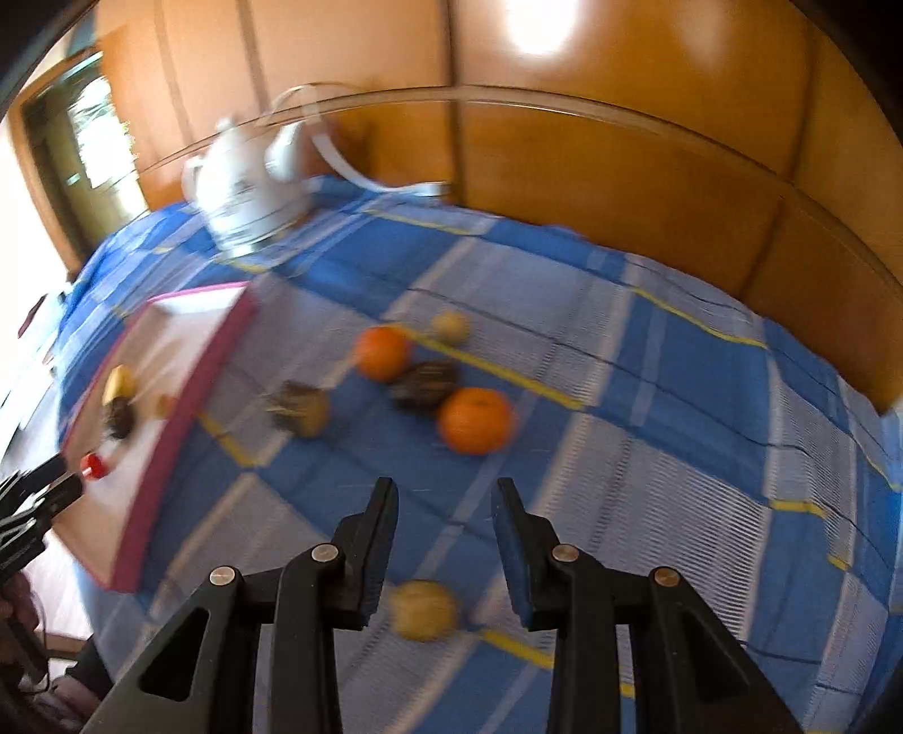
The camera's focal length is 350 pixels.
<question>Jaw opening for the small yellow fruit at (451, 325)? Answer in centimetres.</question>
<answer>2.9 centimetres</answer>
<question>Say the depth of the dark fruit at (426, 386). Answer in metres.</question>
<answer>0.207 metres</answer>
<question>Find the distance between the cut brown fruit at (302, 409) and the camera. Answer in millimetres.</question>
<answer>201 millimetres</answer>
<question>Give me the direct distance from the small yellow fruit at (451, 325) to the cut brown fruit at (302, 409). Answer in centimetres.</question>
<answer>12.2 centimetres</answer>
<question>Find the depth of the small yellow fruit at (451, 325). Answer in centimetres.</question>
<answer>25.3 centimetres</answer>
